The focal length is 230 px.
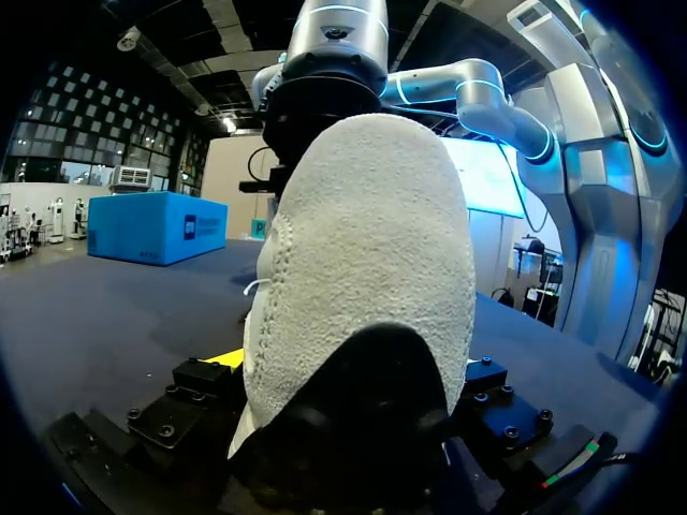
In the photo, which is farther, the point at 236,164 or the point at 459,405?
the point at 236,164

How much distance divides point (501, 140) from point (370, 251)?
57.7 cm

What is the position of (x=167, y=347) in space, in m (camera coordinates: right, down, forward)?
(-0.130, 0.063, 0.125)

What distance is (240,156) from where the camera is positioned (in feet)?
7.319

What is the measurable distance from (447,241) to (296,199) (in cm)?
5.1

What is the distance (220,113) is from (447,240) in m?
6.765

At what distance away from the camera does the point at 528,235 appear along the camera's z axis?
213.8 centimetres

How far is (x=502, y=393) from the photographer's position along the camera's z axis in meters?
0.064

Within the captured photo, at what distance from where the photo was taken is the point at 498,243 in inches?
79.56

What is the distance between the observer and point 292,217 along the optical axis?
7.0 centimetres

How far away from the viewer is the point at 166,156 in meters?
4.146

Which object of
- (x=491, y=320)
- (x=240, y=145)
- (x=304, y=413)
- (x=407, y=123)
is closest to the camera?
(x=304, y=413)

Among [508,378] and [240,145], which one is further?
[240,145]

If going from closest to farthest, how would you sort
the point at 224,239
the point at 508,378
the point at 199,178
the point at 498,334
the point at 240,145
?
the point at 508,378, the point at 498,334, the point at 224,239, the point at 240,145, the point at 199,178

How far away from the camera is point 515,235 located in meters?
2.302

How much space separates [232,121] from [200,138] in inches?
39.67

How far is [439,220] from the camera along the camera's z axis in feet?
0.227

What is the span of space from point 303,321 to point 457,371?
0.175 ft

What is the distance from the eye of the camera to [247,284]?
1.049ft

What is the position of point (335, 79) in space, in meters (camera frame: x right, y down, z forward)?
(-0.003, -0.089, 0.084)

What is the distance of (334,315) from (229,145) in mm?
2904

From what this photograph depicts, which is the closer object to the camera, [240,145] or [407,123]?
[407,123]

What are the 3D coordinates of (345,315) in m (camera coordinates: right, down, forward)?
(0.001, 0.015, 0.061)
